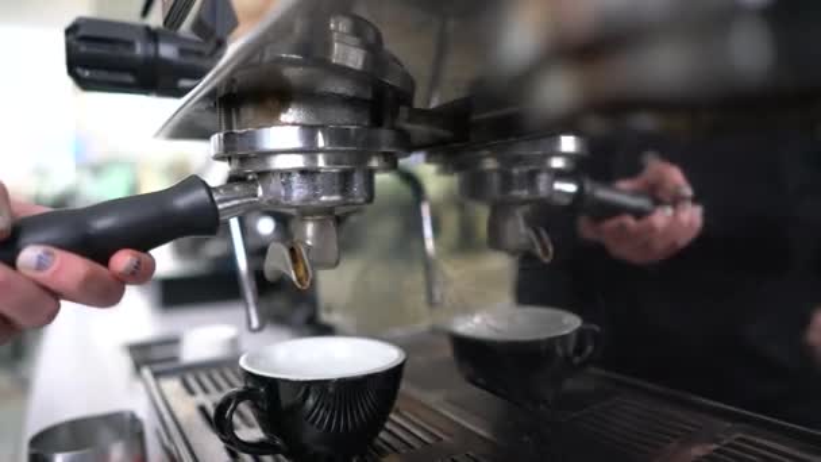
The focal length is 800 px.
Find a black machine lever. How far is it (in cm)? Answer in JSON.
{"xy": [135, 58], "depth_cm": 43.2}
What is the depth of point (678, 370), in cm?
46.7
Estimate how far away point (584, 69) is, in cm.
24.1
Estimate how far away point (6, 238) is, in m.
0.318
